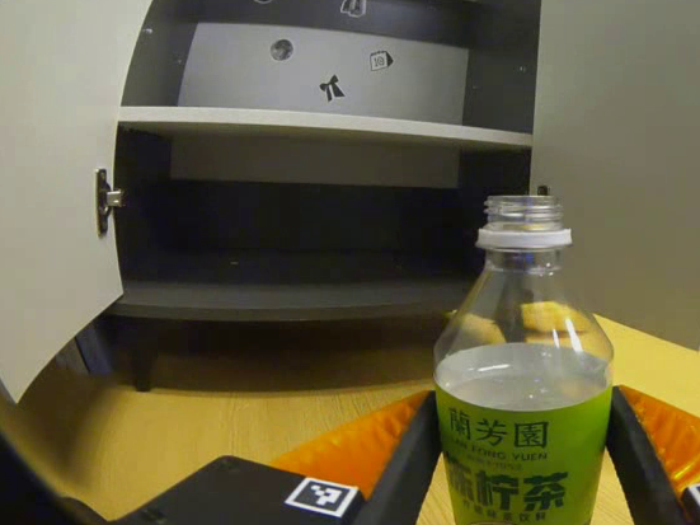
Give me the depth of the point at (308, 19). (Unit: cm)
58.8 centimetres, roughly.
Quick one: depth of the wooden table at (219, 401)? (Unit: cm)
Approximately 44.7 centimetres.
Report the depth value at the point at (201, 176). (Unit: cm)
About 60.4 centimetres from the camera.
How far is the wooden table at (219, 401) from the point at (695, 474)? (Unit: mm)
It's about 470 millimetres.
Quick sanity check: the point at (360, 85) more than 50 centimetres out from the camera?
yes
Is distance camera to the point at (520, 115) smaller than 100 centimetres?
yes
